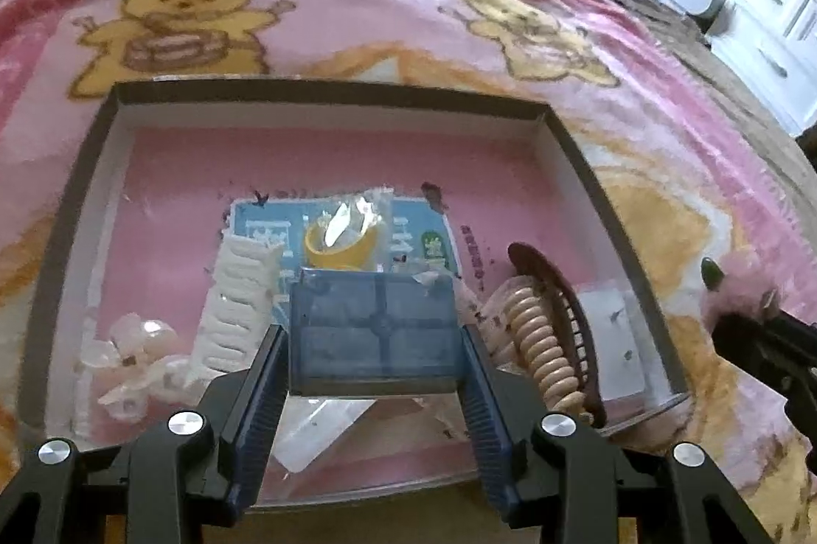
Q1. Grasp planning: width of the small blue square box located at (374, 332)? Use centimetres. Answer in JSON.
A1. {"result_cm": 4.2}

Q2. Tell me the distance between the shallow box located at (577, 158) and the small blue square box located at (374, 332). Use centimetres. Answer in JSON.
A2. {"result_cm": 23.8}

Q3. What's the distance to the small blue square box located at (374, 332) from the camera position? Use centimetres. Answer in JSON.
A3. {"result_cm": 10.4}

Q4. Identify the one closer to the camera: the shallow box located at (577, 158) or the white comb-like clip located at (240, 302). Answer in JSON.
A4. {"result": "white comb-like clip"}

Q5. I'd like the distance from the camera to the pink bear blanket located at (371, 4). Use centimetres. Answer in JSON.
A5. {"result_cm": 42.4}

